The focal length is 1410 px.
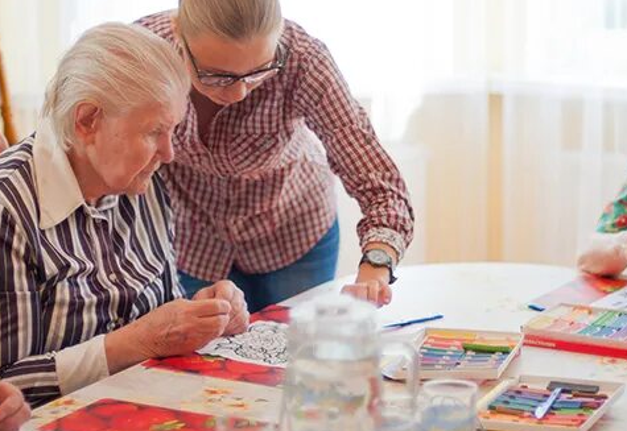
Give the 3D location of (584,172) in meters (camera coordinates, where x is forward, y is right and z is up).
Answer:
(4.27, 0.82, 0.13)

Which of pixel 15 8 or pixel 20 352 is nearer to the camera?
pixel 20 352

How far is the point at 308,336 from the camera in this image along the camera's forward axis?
5.02 feet

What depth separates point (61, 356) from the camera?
2.08 metres

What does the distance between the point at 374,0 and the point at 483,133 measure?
54 centimetres

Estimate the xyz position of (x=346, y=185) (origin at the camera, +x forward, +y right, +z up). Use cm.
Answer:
(279, 7, 6)

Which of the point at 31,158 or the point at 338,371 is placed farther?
the point at 31,158

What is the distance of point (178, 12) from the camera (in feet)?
8.20

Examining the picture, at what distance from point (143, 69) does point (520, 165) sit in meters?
2.42

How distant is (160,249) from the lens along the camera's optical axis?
2.44m

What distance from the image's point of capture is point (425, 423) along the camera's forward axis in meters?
1.57

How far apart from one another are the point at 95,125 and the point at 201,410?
500 mm

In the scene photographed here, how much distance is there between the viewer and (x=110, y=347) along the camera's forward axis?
2134mm

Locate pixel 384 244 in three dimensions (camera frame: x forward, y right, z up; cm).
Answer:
(263, 13, -5)

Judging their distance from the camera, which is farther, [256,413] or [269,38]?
[269,38]

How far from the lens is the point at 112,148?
2.16m

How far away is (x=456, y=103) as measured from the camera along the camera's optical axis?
175 inches

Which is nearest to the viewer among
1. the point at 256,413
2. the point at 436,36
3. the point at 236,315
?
the point at 256,413

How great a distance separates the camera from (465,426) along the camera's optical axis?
1.60 m

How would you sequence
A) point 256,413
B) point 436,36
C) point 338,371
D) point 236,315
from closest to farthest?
1. point 338,371
2. point 256,413
3. point 236,315
4. point 436,36

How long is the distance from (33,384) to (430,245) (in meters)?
2.60

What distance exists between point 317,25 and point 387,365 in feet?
8.23

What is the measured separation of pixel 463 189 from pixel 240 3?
2143 mm
